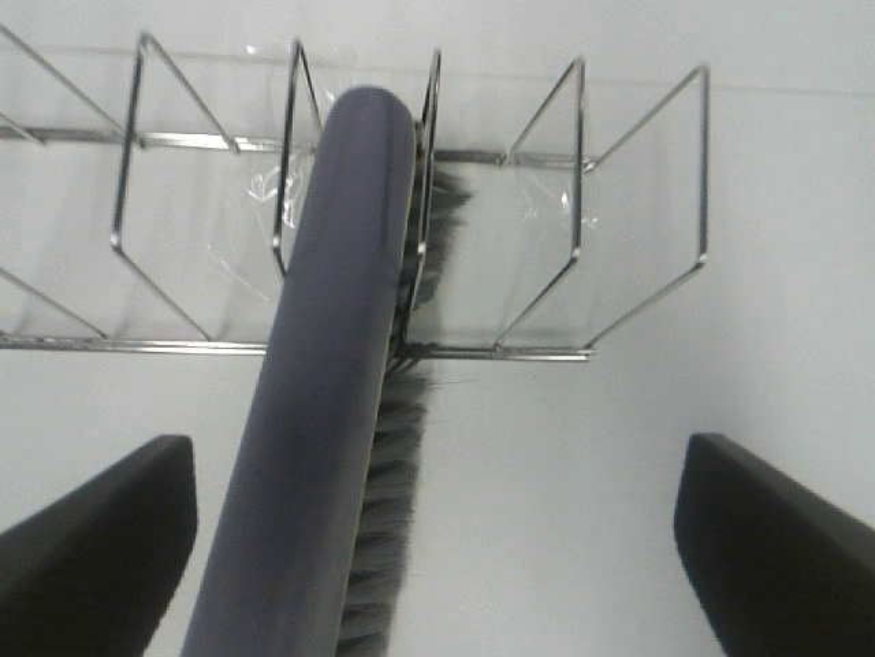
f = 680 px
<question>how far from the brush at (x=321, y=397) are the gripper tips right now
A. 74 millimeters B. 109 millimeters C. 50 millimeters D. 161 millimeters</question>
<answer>C. 50 millimeters</answer>
